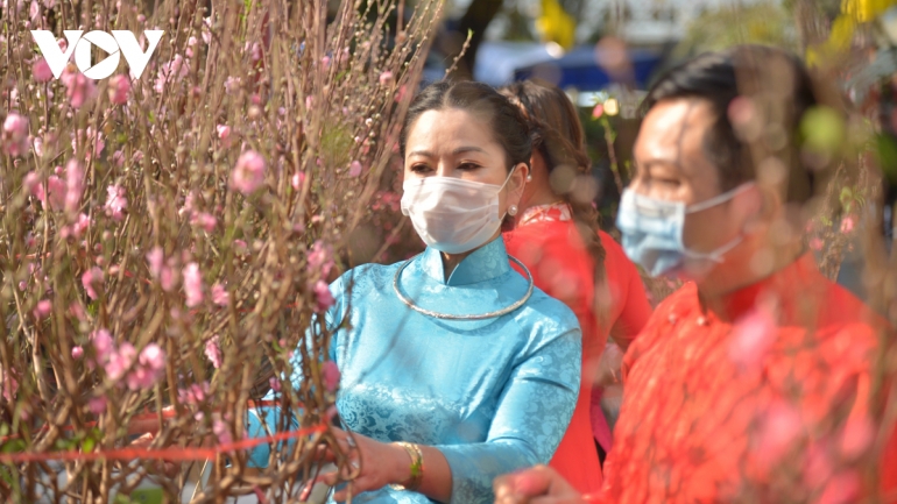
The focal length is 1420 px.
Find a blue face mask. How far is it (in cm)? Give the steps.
Location: (665, 232)
Endpoints: (620, 231), (741, 236)
Apparent size = sqrt((741 - 620)^2 + (236 - 231)^2) = 121 px
Real size: about 12.8 cm
Distance from the camera = focal length * real size / apparent size = 1420 * 12.8 / 121 = 150.2 cm
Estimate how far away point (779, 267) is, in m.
1.42
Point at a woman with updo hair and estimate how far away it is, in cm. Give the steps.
Location: (573, 265)
Endpoints: (542, 84), (598, 485)
Apparent size = sqrt((598 - 542)^2 + (485 - 84)^2) = 405 px
Real size: about 66.0 cm
Distance from the camera = focal length * real size / apparent size = 1420 * 66.0 / 405 = 231.4 cm
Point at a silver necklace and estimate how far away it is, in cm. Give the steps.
Location: (463, 317)
Endpoints: (396, 295), (529, 297)
Apparent size = sqrt((529 - 396)^2 + (297 - 295)^2) = 133 px
Real size: about 17.5 cm
Distance from the camera = focal length * real size / apparent size = 1420 * 17.5 / 133 = 186.8 cm
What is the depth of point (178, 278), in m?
1.44
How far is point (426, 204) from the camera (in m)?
1.89
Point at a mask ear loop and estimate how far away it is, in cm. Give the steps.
Location: (719, 198)
Endpoints: (685, 212), (754, 183)
Apparent size = sqrt((754 - 685)^2 + (212 - 183)^2) = 75 px
Real size: about 7.5 cm
Distance from the camera = focal length * real size / apparent size = 1420 * 7.5 / 75 = 142.0 cm
